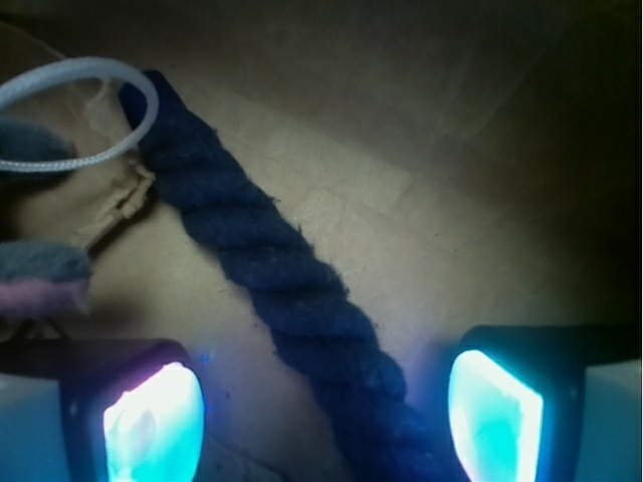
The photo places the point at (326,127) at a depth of 7.5 cm.
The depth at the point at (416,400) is 7.0 cm.
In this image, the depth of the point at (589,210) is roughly 6.5 cm.
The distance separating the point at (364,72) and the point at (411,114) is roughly 1.3 cm.
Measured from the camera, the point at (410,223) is 7.4 cm away.
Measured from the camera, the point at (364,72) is 6.8 cm away.
